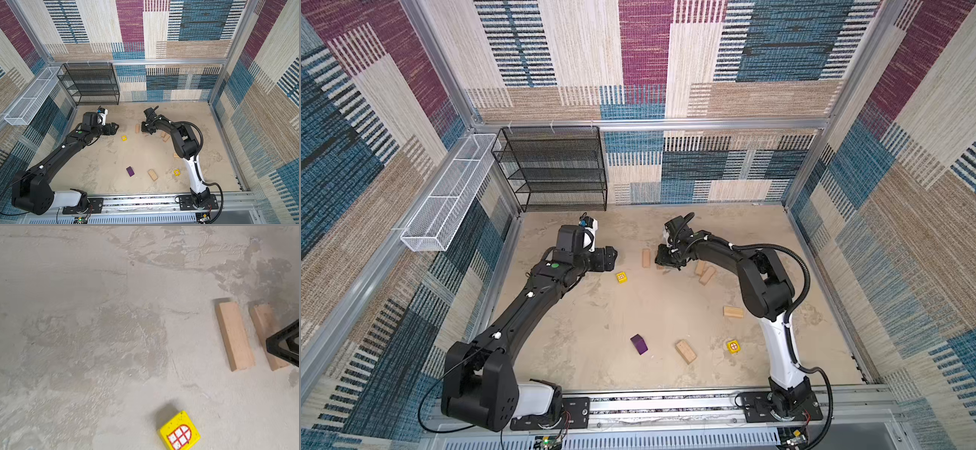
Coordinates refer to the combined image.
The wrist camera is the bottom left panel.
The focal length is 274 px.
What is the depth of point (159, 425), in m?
0.268
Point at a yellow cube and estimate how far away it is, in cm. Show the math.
Position in the image: (179, 436)
Edges: (168, 421), (190, 448)
Size in the image = √((190 - 168)² + (448 - 421)²) = 35 px
True size ≈ 3.0 cm
Distance = focal length · true size / size in the image = 274 · 3.0 / 35 = 23.5 cm
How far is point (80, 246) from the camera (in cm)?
32.8
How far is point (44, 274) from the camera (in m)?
0.302
